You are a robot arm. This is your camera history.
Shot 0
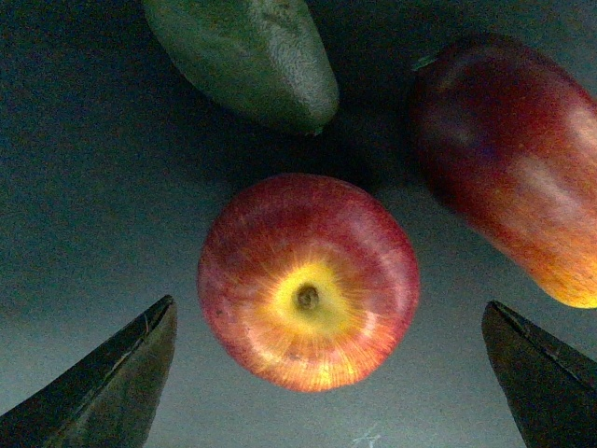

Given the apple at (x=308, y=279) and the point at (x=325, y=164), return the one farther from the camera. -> I think the point at (x=325, y=164).
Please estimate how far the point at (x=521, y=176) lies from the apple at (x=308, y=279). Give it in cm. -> Straight line: 8.1 cm.
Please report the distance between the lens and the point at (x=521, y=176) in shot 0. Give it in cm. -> I'd say 12.6 cm.
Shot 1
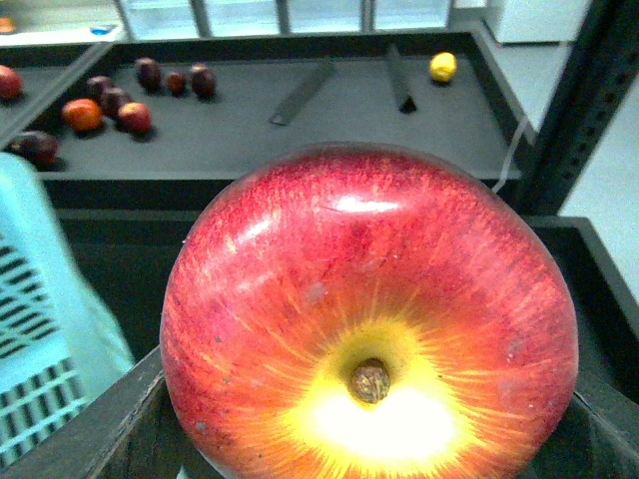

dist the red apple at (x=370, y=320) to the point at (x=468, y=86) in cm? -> Approximately 117.3 cm.
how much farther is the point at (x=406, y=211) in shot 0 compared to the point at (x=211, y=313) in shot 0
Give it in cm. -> Estimated 5.2 cm.
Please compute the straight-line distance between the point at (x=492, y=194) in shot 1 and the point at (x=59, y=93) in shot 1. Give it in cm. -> Just about 124.7 cm.
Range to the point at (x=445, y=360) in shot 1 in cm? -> I'd estimate 6.1 cm.
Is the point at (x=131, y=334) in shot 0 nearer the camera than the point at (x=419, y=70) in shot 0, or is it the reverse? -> Closer: the point at (x=131, y=334) in shot 0
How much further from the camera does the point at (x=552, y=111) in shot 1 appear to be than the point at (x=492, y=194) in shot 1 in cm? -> By about 51.4 cm.
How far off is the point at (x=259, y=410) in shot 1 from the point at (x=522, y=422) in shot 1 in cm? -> About 4.1 cm, straight-line.
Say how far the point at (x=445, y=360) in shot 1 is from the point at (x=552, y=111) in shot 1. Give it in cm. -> ~64.7 cm
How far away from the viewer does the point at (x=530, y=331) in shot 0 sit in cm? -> About 8.4 cm from the camera.
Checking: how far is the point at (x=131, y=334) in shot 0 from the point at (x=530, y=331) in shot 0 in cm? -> Approximately 8.9 cm.
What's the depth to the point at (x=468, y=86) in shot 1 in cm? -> Close to 107.3 cm.
